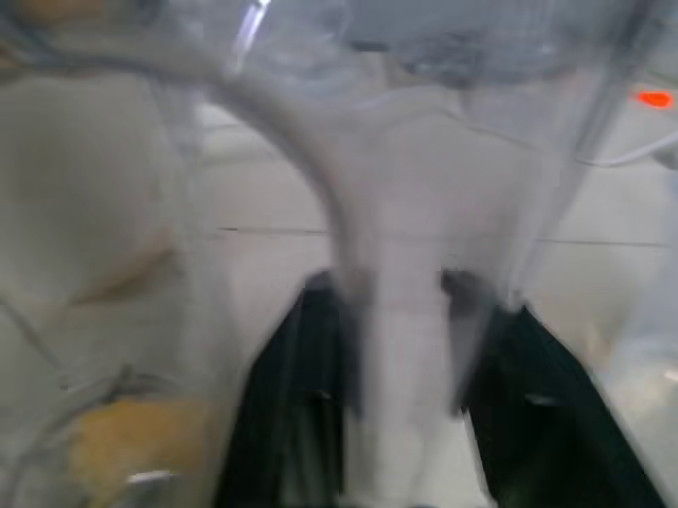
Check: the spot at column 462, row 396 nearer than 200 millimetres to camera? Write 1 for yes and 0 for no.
1
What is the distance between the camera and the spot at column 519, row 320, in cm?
I'd estimate 7.5 centimetres.
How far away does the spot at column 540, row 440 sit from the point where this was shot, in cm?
Roughly 6.2 centimetres.
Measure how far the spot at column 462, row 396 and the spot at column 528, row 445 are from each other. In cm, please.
That's roughly 1.4 centimetres.
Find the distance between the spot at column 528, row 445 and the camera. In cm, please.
Looks like 6.4 centimetres.
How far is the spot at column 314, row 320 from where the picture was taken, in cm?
The depth is 7.1 centimetres.
